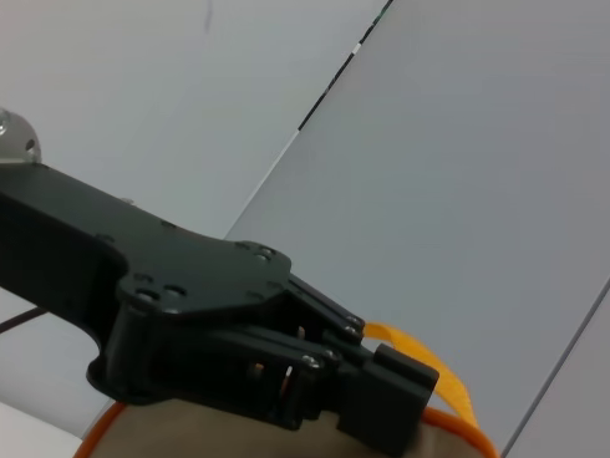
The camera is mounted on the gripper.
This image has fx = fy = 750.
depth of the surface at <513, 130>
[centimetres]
I'd say 72.6cm.

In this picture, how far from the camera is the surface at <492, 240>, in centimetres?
Looks like 70.0cm.

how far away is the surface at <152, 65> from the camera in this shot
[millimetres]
The depth is 766mm.

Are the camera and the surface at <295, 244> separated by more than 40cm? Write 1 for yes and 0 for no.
1

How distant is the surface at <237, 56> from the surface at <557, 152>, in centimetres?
Somewhere around 34.5cm.

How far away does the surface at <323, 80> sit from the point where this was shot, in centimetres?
Its depth is about 86.4cm.

